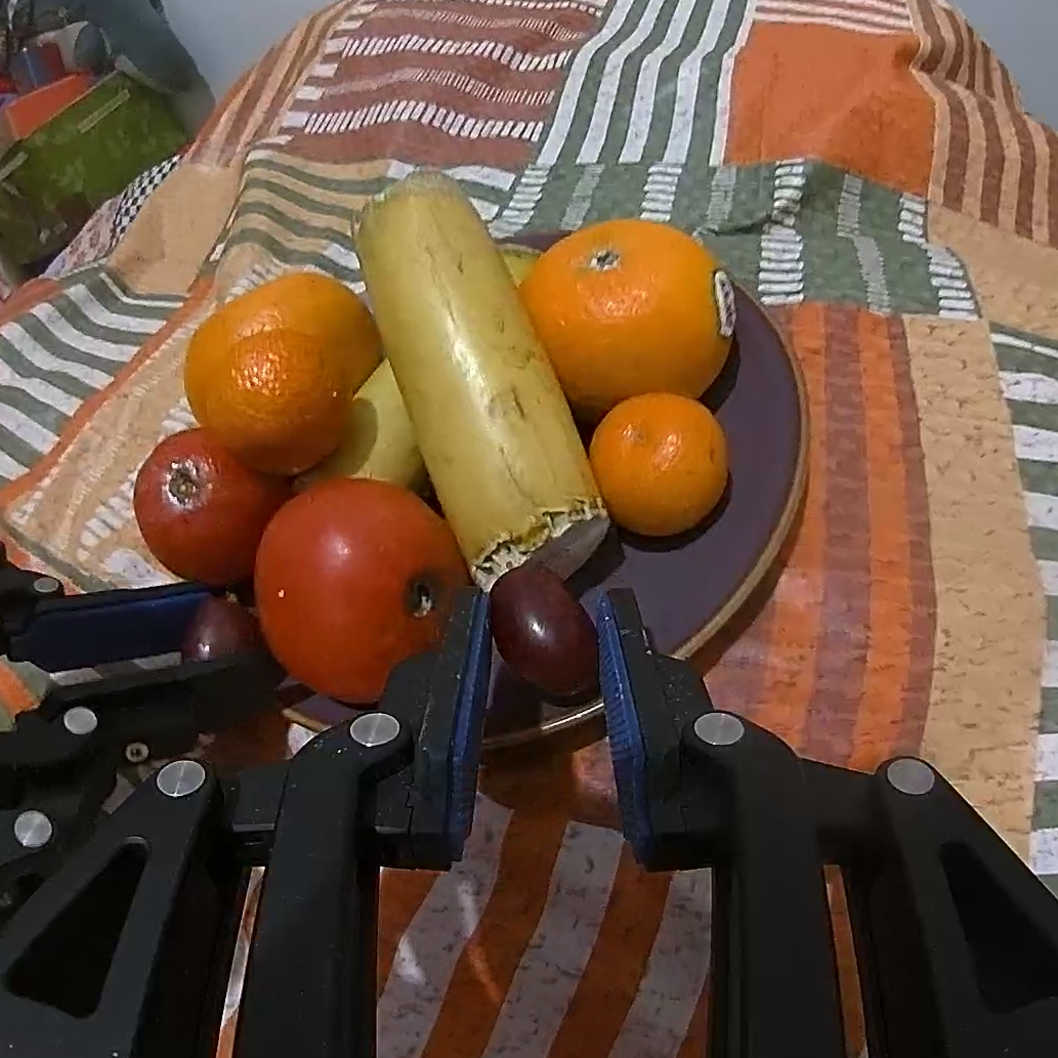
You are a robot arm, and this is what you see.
[request] Please tell me how long the small dark red fruit at [545, 635] is.
[reply] 3 cm
[request] Please work out how wide the small dark red fruit at [545, 635] is.
[reply] 2 cm
[request] distance from the small dark red fruit at [545, 635] to the patchwork striped cloth at [1028, 580]?
[reply] 13 cm
